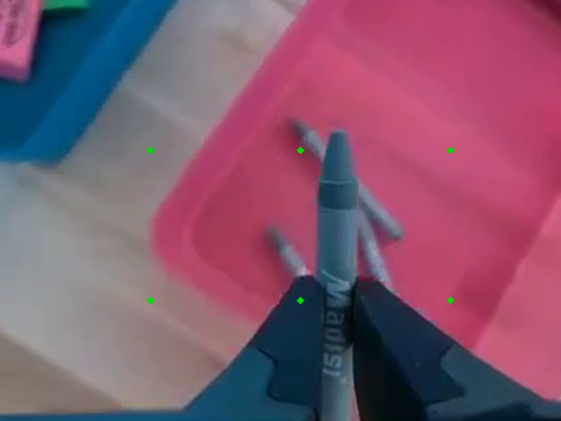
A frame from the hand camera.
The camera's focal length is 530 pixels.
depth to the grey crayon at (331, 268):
9.8 cm.
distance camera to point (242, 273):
28.3 cm.
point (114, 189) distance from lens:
28.0 cm.
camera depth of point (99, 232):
27.7 cm.
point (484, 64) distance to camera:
31.4 cm.
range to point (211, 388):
6.3 cm.
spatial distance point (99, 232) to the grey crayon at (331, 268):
20.6 cm.
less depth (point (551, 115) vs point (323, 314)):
Point (323, 314).
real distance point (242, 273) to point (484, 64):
18.8 cm.
